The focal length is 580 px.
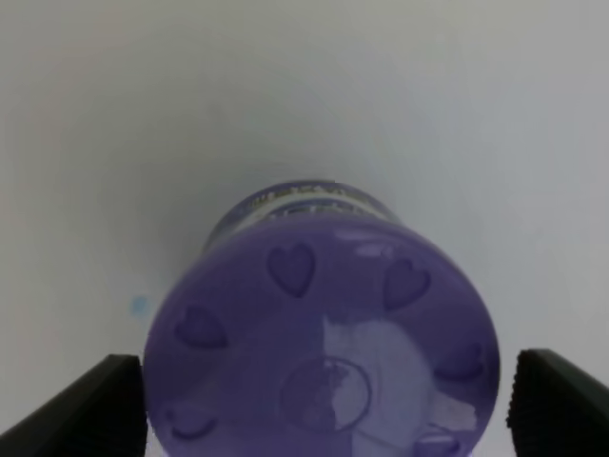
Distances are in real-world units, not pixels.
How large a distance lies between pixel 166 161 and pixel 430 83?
0.071 metres

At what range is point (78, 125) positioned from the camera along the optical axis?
146 millimetres

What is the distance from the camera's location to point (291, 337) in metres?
0.107

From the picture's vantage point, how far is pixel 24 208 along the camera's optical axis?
0.152m

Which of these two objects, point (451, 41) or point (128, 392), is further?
point (451, 41)

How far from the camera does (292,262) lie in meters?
0.103

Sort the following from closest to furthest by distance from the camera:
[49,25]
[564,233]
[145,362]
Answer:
[145,362], [49,25], [564,233]

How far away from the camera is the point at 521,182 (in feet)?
0.522

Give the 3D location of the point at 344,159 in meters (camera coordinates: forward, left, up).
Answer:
(0.154, -0.010, 0.019)

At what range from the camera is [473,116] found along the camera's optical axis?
153 millimetres

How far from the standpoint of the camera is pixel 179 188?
6.03 inches

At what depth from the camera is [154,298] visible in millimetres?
163

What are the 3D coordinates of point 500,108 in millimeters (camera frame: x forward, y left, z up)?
(152, -50, 32)

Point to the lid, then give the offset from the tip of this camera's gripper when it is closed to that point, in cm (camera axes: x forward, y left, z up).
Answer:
(323, 410), offset (-1.1, 0.1, -0.5)

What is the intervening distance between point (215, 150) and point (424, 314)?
0.239 ft

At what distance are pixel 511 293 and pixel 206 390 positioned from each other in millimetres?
100

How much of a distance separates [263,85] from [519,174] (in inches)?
2.88
